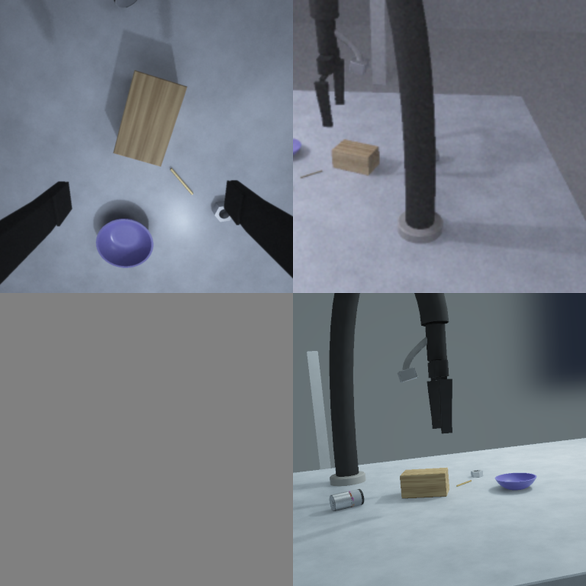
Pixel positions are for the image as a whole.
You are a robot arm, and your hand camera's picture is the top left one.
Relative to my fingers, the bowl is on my left.
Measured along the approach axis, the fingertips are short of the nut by five inches.
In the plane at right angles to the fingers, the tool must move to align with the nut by five inches right and four inches down.
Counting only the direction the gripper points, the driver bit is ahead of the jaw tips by five inches.
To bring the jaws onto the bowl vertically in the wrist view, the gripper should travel six inches down.
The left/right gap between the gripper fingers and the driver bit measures two inches right.
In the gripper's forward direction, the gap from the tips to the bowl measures five inches.
